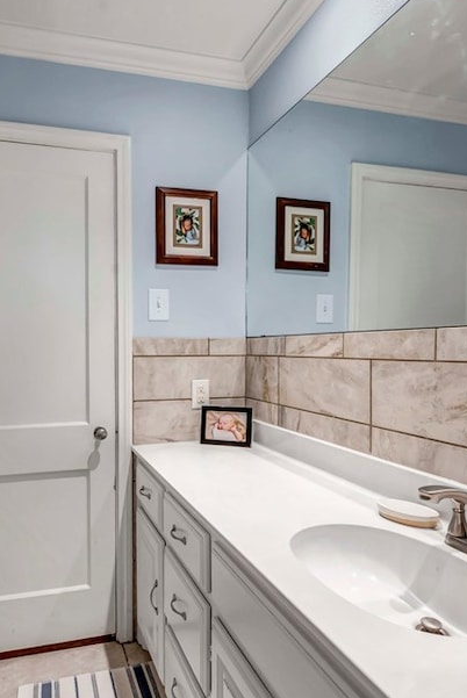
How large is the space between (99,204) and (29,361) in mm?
673

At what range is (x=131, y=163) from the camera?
2142mm

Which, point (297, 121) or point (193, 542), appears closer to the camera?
point (193, 542)

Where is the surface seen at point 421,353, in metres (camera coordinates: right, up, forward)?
(0.47, -0.01, 1.38)

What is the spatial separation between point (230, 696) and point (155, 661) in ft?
2.68

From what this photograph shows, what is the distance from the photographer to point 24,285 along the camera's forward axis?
1996mm

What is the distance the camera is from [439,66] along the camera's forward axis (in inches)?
51.8

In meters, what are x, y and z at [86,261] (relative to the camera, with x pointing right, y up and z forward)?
(-0.58, 0.34, 2.08)

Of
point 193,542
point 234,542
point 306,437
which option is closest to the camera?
point 234,542

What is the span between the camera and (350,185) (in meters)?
1.66

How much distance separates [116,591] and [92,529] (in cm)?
28

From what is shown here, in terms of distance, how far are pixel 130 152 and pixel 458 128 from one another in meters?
1.30

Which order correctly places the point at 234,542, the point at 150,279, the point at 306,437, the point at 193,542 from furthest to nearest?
the point at 150,279
the point at 306,437
the point at 193,542
the point at 234,542

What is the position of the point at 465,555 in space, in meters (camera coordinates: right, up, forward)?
(0.45, -0.41, 1.07)

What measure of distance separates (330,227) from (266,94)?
740mm

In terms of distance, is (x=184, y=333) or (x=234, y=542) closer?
(x=234, y=542)

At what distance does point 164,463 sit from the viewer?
181 centimetres

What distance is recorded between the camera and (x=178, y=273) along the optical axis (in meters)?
2.22

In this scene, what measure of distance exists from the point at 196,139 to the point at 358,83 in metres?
0.84

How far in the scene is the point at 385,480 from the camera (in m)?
1.45

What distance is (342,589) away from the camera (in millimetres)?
1147

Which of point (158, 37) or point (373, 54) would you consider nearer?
point (373, 54)

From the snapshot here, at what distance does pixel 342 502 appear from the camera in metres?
1.42
